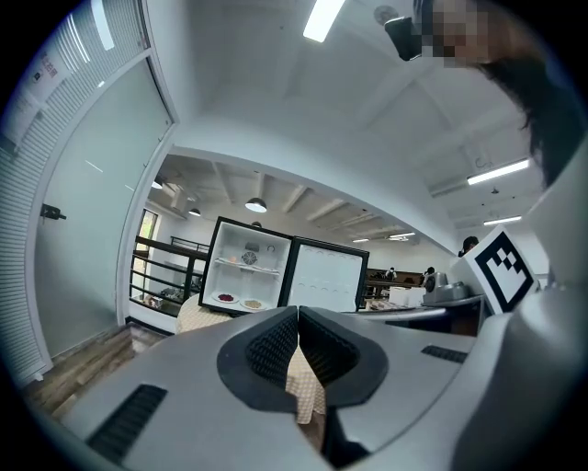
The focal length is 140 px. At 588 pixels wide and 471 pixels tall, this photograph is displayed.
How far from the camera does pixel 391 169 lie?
229.1cm

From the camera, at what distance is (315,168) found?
1771mm

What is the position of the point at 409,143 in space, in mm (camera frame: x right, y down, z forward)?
(2224, -1823, 1963)

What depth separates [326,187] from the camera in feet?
5.974

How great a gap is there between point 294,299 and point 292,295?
2.0 cm

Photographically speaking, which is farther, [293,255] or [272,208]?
[272,208]

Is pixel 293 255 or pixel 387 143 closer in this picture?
pixel 293 255

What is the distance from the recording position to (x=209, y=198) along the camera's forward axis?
190.20 inches

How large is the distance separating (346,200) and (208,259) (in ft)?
6.503

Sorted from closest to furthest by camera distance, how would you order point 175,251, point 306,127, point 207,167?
point 175,251, point 306,127, point 207,167

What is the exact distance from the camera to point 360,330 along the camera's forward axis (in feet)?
0.206

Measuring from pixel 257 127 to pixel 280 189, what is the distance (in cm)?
280.3

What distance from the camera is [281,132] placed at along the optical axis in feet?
5.577

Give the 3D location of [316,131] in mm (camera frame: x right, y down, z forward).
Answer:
(323, -1664, 1863)

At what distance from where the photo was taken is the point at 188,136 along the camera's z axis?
51.15 inches

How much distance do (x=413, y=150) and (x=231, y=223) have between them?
3.508 m

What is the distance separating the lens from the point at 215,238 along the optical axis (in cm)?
62.3
